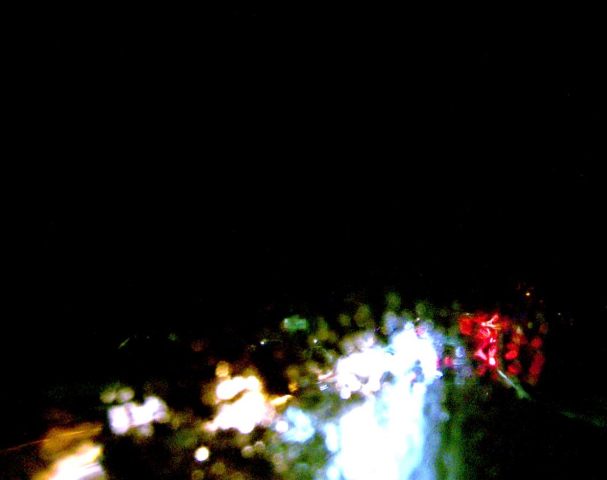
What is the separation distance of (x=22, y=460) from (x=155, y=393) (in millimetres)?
3541

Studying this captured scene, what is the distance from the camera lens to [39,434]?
3909mm

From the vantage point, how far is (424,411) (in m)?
10.8

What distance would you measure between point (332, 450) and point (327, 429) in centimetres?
187

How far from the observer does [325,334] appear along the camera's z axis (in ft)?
47.9

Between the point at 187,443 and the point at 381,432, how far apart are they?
125 inches

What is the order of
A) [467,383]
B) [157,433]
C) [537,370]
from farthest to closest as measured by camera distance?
[537,370]
[467,383]
[157,433]

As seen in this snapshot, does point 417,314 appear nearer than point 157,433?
No

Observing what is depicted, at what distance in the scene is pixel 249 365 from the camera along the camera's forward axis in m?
9.49

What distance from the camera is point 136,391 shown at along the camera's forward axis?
6.81 metres

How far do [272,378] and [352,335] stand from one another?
21.6 feet

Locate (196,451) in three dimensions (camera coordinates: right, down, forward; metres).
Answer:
(-1.25, 2.42, 6.65)

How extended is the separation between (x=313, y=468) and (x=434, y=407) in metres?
6.29

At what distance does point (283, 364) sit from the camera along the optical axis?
9093mm

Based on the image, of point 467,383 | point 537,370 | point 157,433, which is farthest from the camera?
point 537,370

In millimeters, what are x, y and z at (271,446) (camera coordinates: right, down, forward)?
(-454, 2634, 7210)

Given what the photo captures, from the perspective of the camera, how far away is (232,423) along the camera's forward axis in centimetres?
691

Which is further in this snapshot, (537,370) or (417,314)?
(537,370)

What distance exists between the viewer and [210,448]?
666 cm

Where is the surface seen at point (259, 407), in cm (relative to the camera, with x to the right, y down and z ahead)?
(-58, 204, 704)

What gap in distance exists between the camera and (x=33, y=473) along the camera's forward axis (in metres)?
3.72

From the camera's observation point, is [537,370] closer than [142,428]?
No

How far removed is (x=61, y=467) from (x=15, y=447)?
14.8 inches
